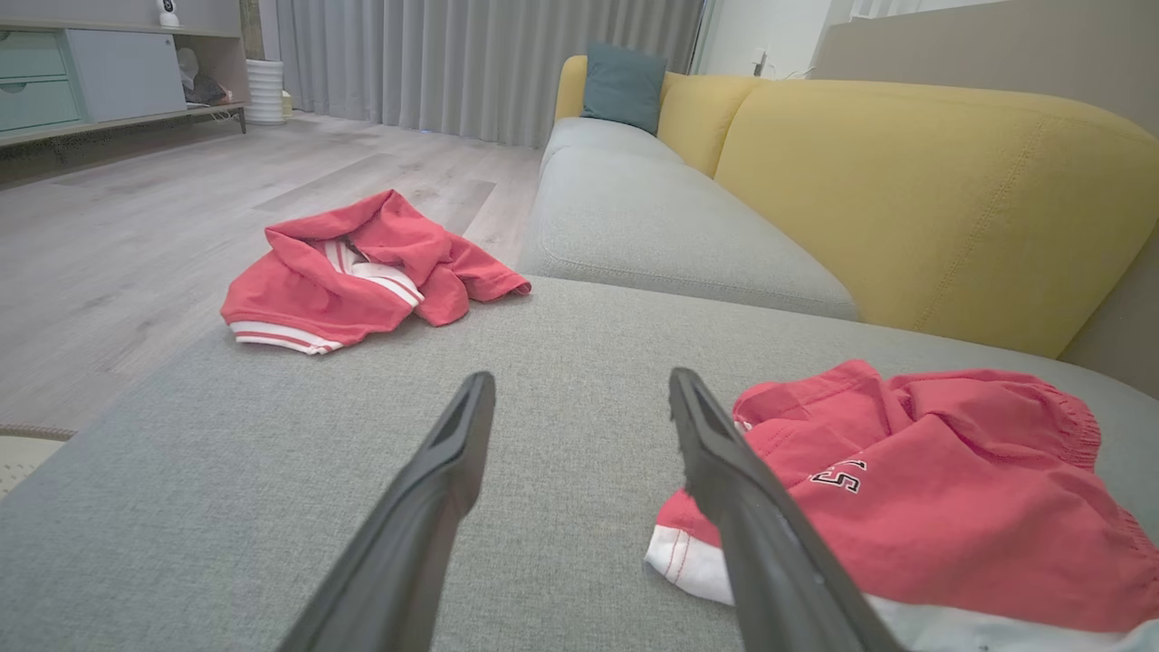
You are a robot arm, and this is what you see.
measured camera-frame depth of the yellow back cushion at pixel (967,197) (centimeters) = 60.6
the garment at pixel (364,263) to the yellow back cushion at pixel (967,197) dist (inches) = 30.8
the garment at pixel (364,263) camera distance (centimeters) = 38.2
